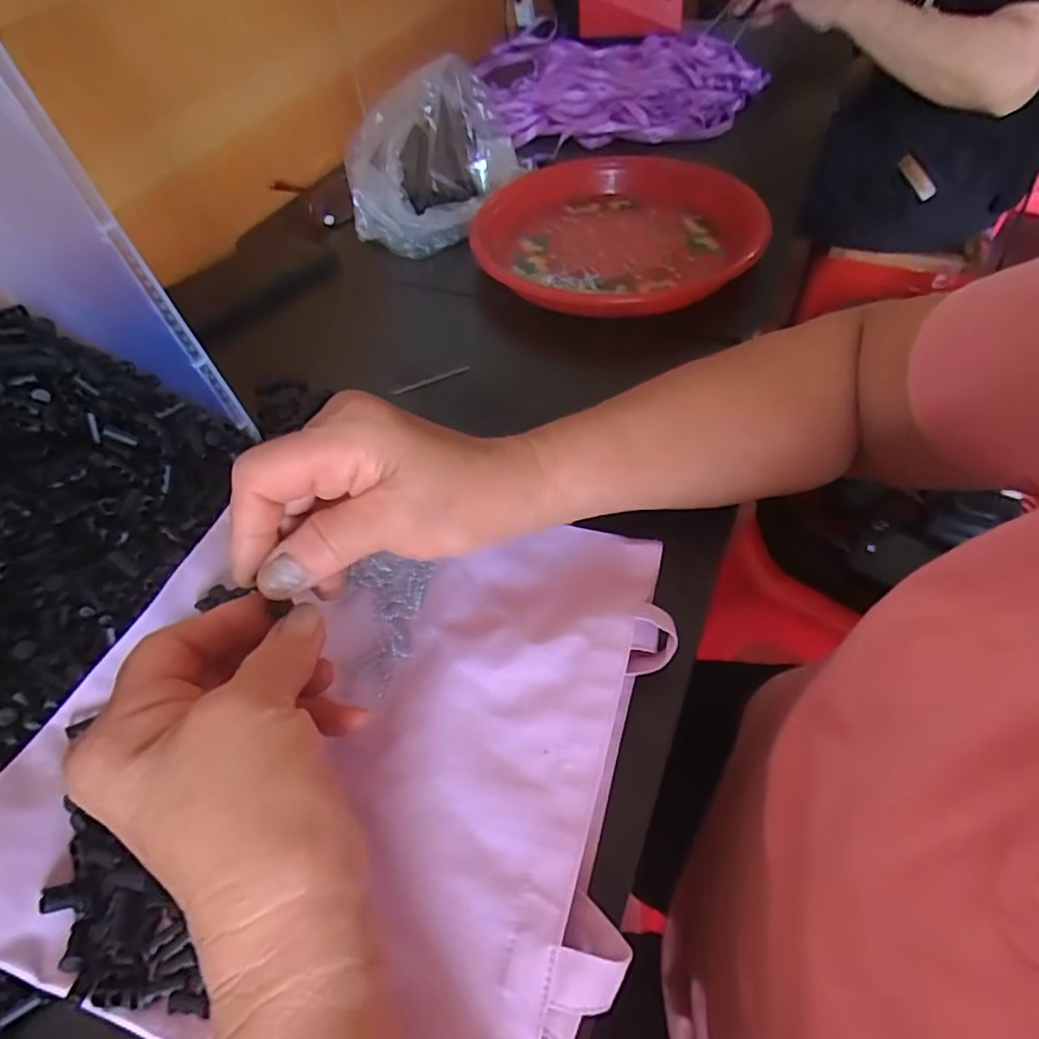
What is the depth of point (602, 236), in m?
0.49
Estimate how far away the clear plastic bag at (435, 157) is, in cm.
53.8
